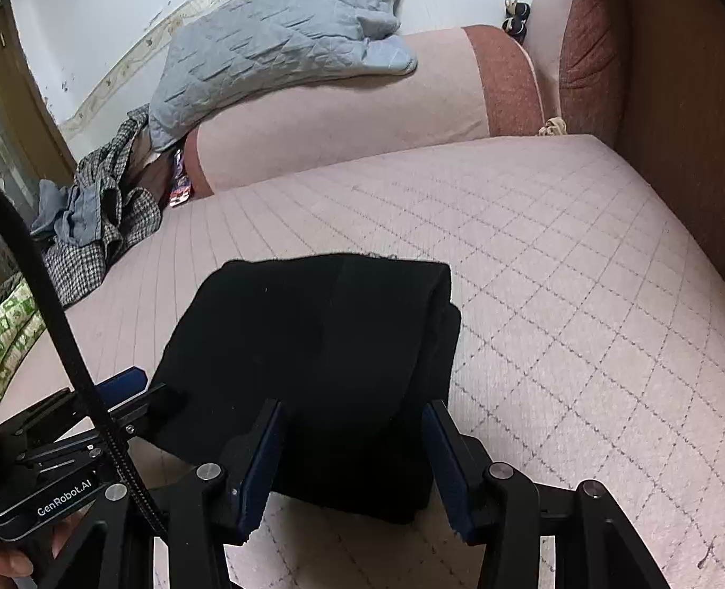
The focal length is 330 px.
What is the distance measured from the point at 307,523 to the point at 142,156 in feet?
2.935

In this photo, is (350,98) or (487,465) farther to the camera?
(350,98)

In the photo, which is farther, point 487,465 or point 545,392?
point 545,392

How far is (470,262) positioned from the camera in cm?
25.5

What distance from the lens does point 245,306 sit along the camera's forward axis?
0.654 feet

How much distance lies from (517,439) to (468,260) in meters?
0.152

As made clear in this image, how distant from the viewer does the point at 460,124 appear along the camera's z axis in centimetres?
48.8

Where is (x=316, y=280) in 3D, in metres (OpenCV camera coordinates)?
(-0.026, -0.008, 0.183)

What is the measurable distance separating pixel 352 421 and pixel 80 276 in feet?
2.274

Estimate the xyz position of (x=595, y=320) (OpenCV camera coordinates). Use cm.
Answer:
(15.7, 1.3, 17.9)

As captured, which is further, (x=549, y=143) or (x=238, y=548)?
(x=549, y=143)

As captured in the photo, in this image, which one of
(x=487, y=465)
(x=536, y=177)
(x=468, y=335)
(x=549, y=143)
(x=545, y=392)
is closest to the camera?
(x=487, y=465)

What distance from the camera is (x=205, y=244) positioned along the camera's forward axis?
1.472 ft

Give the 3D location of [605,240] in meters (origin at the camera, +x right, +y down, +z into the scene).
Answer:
(0.215, -0.053, 0.230)

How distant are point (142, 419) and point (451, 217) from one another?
0.305 meters

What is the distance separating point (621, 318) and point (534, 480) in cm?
13.0

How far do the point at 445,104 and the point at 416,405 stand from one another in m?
0.514

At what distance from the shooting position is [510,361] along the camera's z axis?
17.9 centimetres

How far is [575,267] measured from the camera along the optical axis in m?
0.217

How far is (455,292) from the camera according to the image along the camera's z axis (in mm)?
235

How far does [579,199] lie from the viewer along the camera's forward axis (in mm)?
282

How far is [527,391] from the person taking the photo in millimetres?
161

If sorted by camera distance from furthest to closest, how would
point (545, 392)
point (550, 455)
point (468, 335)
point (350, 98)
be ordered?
point (350, 98) → point (468, 335) → point (545, 392) → point (550, 455)
